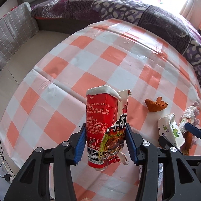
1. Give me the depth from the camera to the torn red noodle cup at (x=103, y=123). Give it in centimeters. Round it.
9 cm
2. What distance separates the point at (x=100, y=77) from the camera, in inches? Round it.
8 in
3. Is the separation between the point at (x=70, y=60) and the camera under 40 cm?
yes
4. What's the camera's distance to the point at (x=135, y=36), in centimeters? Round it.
26 cm
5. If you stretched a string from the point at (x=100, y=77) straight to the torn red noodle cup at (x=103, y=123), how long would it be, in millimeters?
142 mm
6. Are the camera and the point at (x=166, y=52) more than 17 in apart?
no
